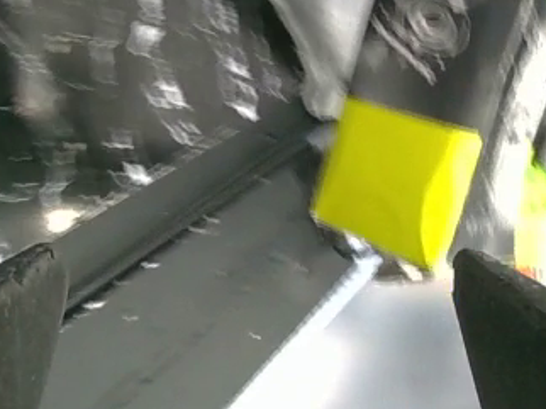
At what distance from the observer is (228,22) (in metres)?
0.442

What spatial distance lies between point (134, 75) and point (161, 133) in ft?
0.126

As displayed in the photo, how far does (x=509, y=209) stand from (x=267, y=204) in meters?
0.255

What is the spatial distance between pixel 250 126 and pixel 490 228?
0.850ft

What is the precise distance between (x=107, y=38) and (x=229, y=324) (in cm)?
19.7

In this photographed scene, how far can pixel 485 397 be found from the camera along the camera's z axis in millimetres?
130

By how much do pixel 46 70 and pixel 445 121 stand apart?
0.732 ft

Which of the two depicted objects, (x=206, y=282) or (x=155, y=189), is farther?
(x=206, y=282)

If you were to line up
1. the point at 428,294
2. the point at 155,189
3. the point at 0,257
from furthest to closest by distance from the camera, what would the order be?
the point at 428,294
the point at 155,189
the point at 0,257

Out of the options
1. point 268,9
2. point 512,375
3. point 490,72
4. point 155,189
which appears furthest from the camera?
point 268,9

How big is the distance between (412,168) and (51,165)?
8.16 inches

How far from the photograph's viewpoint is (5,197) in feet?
1.060

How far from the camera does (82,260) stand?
36.0 cm

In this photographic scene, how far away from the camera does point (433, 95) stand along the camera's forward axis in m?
0.204

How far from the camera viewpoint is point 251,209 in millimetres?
457

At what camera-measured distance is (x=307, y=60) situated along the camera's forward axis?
1.666 ft

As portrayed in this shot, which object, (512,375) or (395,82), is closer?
(512,375)

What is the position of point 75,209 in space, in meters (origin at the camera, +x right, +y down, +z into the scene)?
(-0.106, 0.003, 0.353)

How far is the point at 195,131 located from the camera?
0.421 m

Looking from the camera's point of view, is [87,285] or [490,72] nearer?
[490,72]

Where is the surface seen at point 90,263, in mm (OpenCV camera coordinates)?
(-100, 32, 364)

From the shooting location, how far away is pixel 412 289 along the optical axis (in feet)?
2.061

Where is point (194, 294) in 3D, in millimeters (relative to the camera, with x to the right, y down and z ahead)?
(-49, 56, 415)
